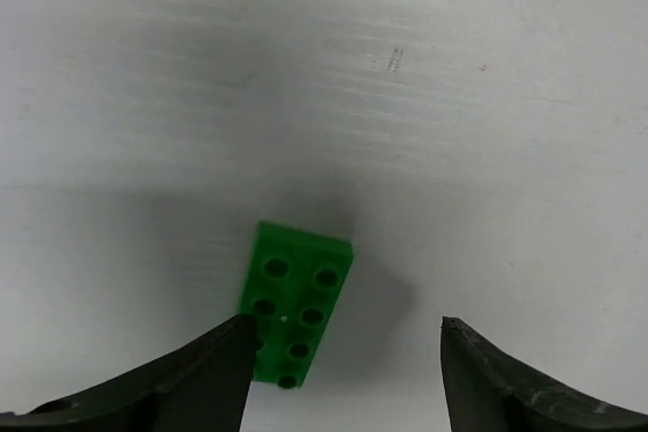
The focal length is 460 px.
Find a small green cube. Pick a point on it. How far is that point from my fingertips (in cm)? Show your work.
Where the fingertips would meet: pixel (345, 326), depth: about 14.9 cm
Small green cube: pixel (299, 268), depth: about 14.6 cm
Forward = object depth - fingertip depth = 14.6 - 14.9 = -0.3 cm
Right of the fingertips: about -1.5 cm
Down from the fingertips: about -1.9 cm
Total distance = sqrt(forward^2 + right^2 + down^2) = sqrt((-0.3)^2 + (-1.5)^2 + (-1.9)^2) = 2.4 cm
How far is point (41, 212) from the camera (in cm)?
13.4
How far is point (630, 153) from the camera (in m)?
0.152
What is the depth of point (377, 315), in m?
0.176
